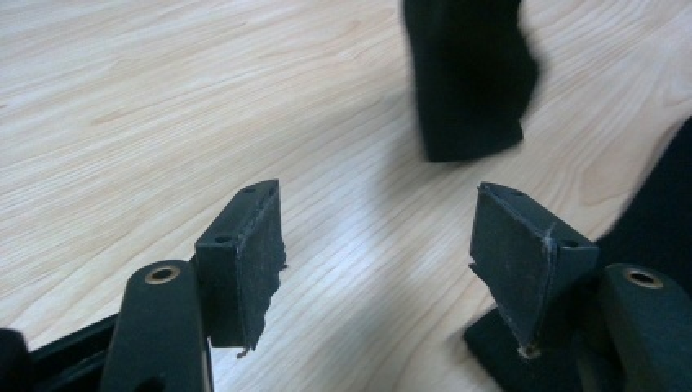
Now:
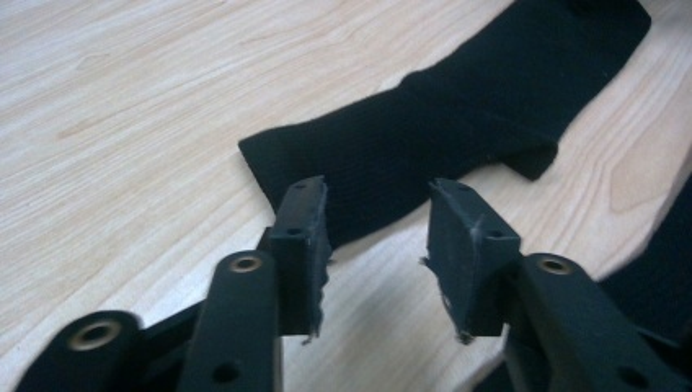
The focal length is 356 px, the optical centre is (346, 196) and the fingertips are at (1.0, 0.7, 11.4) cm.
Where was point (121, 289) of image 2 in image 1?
[149, 249]
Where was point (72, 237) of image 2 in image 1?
[103, 205]
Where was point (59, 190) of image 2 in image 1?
[93, 166]
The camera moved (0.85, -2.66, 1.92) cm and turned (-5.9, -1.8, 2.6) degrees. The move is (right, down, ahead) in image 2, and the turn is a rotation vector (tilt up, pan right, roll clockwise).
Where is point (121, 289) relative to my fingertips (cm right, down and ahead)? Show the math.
Match in image 1: (149, 249)
Lens distortion: small
With the camera's turn undone = (149, 249) rotated by (5.9, 1.8, -2.6) degrees = (167, 220)
Shift in y = 220 − 289 = -69 px
Pixels from centre = 220 − 196 = 24 px
Depth = (focal length × move down − pixels from centre × move ahead) ÷ shift = (356 × (-2.66) − 24 × 1.92) ÷ (-69) = (-946.96 − 46.08) ÷ (-69) = -993.04 ÷ (-69) = 14.4 cm
Right of the camera = (x − centre x) × depth ÷ focal length = (121 − 346) × 14.4 ÷ 356 = -9.1 cm
Down from the camera = (y − centre y) × depth ÷ focal length = (289 − 196) × 14.4 ÷ 356 = 3.8 cm
From the fingertips = (right, down, depth) − fingertips = (-9.1, 3.8, 14.4) − (1.0, 0.7, 11.4) = (-10.1, 3.1, 3.0) cm
Between the fingers? no
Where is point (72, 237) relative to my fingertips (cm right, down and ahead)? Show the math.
Match in image 1: (103, 205)
Lens distortion: small
With the camera's turn undone = (103, 205) rotated by (5.9, 1.8, -2.6) degrees = (119, 179)
Shift in y = 179 − 237 = -58 px
Pixels from centre = 179 − 196 = -17 px
Depth = (focal length × move down − pixels from centre × move ahead) ÷ shift = (356 × (-2.66) − (-17) × 1.92) ÷ (-58) = (-946.96 − (-32.64)) ÷ (-58) = -914.32 ÷ (-58) = 15.8 cm
Right of the camera ≈ -12.3 cm
Down from the camera ≈ 1.9 cm
From the fingertips = (right, down, depth) − fingertips = (-12.3, 1.9, 15.8) − (1.0, 0.7, 11.4) = (-13.3, 1.2, 4.4) cm
Between the fingers? no
